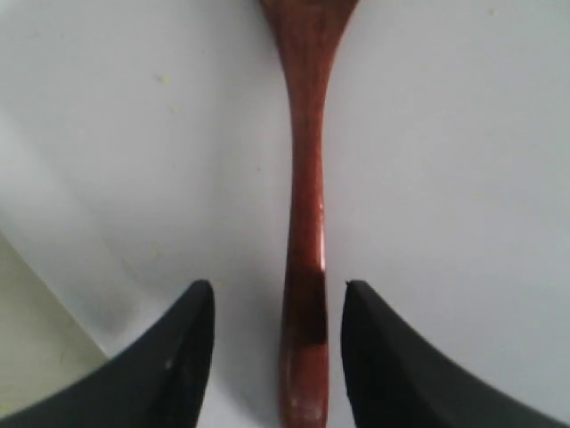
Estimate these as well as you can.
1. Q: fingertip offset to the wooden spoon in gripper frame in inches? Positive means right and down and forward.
(+0.3, -2.9, +1.0)
